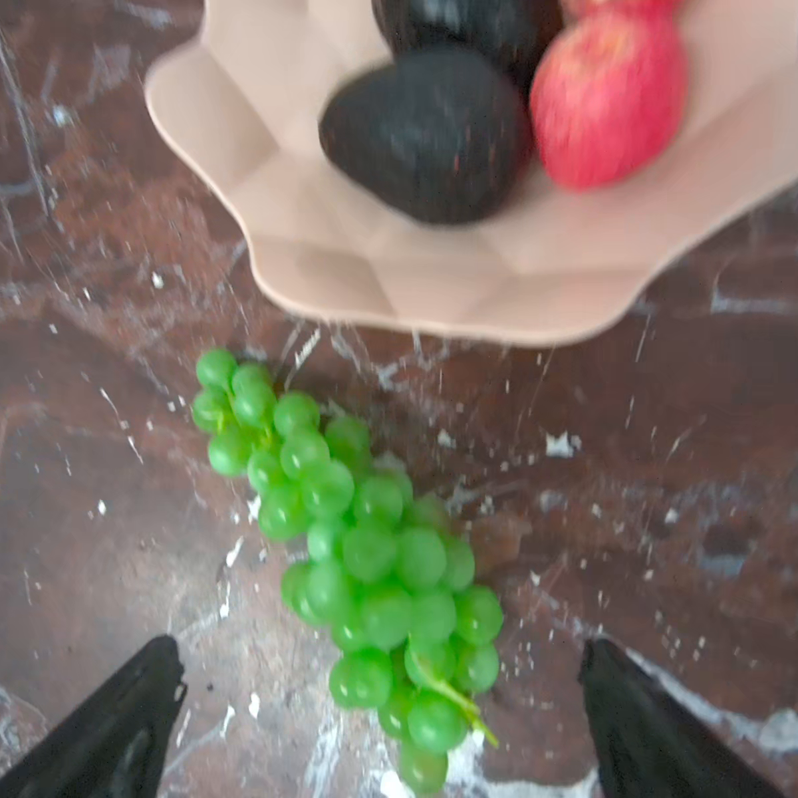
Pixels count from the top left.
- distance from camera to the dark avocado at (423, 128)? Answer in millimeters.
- The depth is 172 mm.
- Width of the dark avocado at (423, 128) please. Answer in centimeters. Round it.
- Roughly 8 cm.
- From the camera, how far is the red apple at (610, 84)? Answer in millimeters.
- I'd estimate 162 mm.
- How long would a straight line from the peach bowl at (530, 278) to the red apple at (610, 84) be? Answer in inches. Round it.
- 3 in or so.
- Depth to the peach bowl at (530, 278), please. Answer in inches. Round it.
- I'd estimate 7 in.
